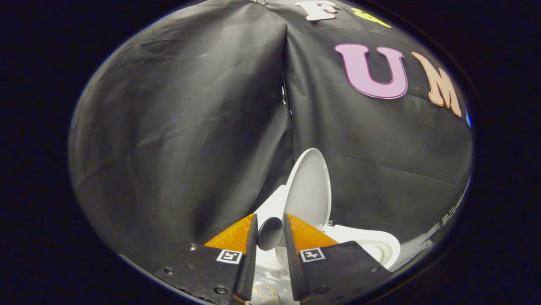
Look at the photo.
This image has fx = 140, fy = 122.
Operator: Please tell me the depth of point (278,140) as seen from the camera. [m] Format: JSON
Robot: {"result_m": 0.526}
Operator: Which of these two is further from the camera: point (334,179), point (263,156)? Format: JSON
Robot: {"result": "point (334,179)"}
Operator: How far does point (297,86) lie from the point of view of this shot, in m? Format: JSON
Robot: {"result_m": 0.501}
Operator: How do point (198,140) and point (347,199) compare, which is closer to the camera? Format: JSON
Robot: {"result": "point (198,140)"}
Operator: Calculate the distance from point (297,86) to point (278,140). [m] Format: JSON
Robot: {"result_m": 0.281}
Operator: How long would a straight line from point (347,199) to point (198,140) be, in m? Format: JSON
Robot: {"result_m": 0.694}
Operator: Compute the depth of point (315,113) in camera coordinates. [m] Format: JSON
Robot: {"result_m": 0.525}
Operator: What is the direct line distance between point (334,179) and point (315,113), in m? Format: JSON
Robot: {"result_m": 0.356}
